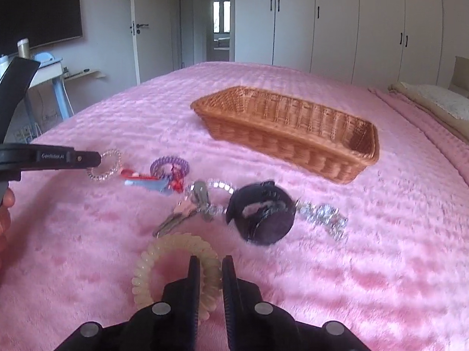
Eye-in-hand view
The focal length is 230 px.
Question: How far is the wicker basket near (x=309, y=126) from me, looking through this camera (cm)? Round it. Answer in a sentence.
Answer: Looking through the camera, the wicker basket near (x=309, y=126) is about 39 centimeters away.

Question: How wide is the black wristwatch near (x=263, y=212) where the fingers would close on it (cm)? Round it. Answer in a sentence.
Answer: Measured across, the black wristwatch near (x=263, y=212) comes to 7 centimeters.

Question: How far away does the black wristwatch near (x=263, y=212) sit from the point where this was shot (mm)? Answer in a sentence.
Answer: Looking through the camera, the black wristwatch near (x=263, y=212) is about 191 millimeters away.

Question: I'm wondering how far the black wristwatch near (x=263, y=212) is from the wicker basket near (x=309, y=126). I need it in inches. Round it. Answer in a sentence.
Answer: Between the wicker basket near (x=309, y=126) and the black wristwatch near (x=263, y=212), the distance is 11 inches.

